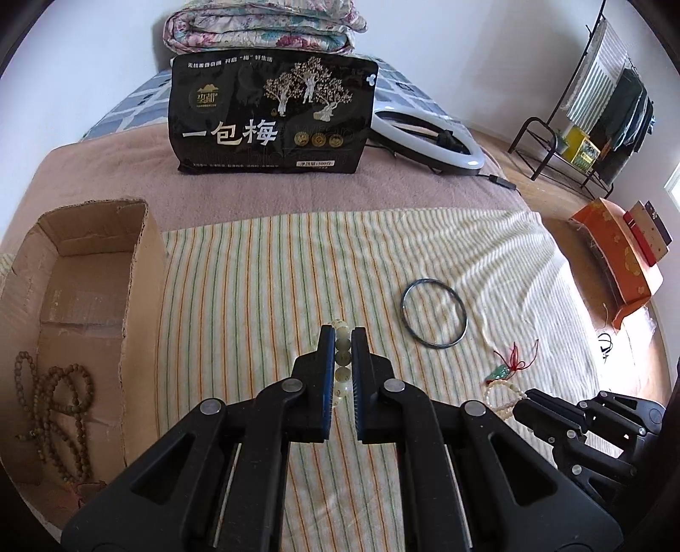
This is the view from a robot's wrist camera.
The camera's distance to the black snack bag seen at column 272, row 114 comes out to 247mm.
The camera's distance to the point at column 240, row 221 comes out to 235mm.
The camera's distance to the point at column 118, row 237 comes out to 174mm.
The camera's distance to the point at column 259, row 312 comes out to 195mm.
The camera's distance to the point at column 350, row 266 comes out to 236mm.
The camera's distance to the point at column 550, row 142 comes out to 1206mm.
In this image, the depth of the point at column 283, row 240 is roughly 237mm.
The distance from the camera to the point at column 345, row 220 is 264mm.
